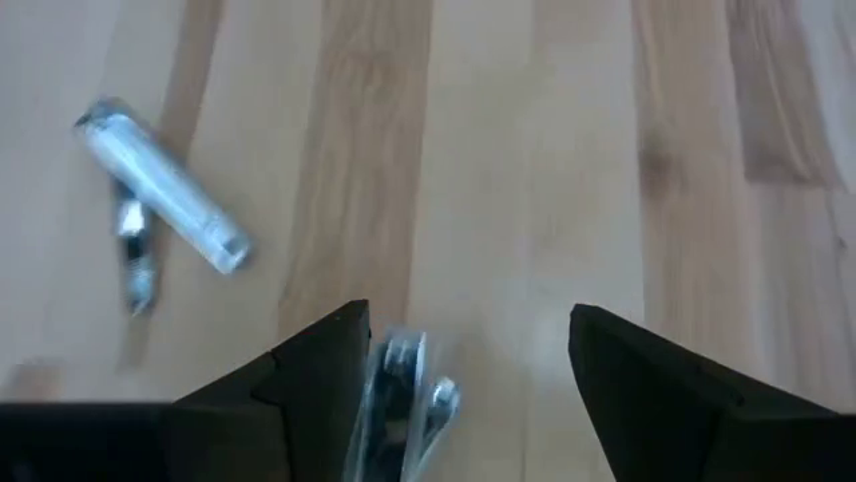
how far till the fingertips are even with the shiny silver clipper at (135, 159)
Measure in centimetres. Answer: About 6.7 centimetres, forward only.
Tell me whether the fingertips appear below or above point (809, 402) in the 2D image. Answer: The fingertips appear above point (809, 402) in the 2D image.
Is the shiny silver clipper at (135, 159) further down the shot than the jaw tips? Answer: No.
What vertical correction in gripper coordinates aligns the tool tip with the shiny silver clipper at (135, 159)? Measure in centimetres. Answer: It's 2.8 centimetres up.
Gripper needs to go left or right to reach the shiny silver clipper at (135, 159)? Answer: My answer: left.
